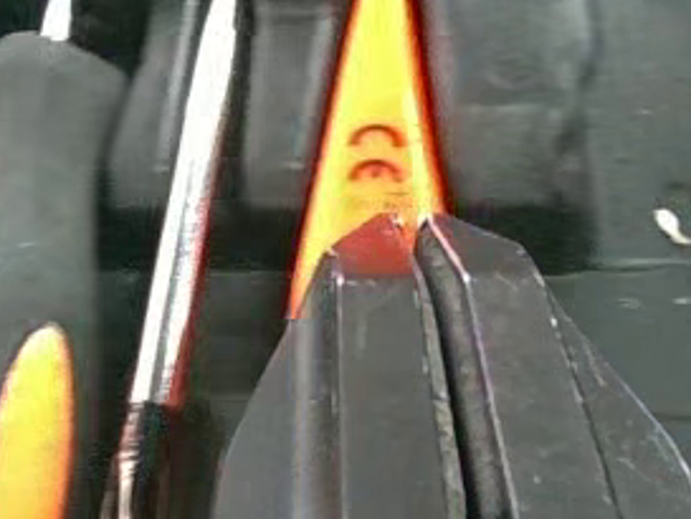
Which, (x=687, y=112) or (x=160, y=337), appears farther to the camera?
(x=687, y=112)

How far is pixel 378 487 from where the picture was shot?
0.217 feet

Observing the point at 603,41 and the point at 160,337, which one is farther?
the point at 603,41

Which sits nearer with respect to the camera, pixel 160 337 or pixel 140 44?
pixel 160 337

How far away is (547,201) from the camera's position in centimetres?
10.9

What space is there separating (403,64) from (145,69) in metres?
0.032

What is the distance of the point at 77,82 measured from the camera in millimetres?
117

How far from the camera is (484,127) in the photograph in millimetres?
111

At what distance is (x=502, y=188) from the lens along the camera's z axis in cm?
10.9

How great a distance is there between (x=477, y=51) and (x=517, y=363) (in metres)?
0.042

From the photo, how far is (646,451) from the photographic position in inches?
3.15

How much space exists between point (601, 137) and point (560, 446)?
64 millimetres

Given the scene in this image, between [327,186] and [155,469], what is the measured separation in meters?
0.035

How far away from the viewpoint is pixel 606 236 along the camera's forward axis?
0.395ft

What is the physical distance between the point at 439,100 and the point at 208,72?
0.028 metres

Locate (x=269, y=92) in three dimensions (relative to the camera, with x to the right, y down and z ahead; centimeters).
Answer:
(-0.9, -2.0, 11.8)

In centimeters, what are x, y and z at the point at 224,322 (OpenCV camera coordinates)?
(-1.4, 0.7, 11.4)

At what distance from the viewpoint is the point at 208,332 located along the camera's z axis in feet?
0.372

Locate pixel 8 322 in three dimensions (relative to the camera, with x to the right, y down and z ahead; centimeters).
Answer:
(-3.4, 0.6, 10.0)

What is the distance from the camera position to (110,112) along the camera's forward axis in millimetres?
118

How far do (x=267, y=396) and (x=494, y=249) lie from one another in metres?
0.038
